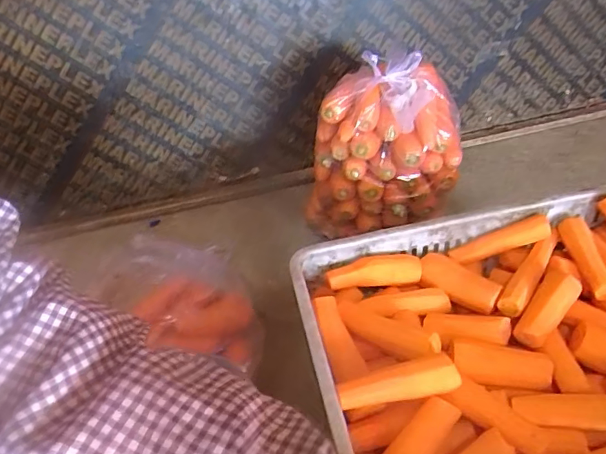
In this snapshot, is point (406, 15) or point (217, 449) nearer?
point (217, 449)

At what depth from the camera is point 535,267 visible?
0.63 metres

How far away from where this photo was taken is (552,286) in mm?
586

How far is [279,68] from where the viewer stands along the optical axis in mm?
1059

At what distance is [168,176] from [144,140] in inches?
3.55

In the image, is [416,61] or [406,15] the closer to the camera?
[416,61]

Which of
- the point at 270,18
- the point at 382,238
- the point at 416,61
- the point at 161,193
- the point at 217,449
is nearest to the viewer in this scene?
the point at 217,449

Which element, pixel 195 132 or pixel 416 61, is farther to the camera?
pixel 195 132

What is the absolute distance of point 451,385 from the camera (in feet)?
1.64

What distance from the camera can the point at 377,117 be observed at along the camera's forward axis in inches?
30.62

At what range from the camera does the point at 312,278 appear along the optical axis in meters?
0.67

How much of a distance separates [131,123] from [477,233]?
73.7 cm

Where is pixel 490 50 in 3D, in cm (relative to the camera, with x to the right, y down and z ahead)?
(39.8, -37.4, 107.5)

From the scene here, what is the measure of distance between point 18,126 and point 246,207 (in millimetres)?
484

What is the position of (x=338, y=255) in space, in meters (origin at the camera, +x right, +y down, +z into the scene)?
(0.046, 0.037, 0.654)

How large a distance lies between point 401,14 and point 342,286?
64.2 centimetres

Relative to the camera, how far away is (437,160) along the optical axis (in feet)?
2.56

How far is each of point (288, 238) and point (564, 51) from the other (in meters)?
0.72

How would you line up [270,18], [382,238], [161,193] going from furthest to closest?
[161,193] → [270,18] → [382,238]

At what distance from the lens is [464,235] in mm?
675

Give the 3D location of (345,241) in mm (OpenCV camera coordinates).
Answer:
(55, 19, 652)

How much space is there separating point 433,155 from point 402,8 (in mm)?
409

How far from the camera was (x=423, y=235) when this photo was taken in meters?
0.66
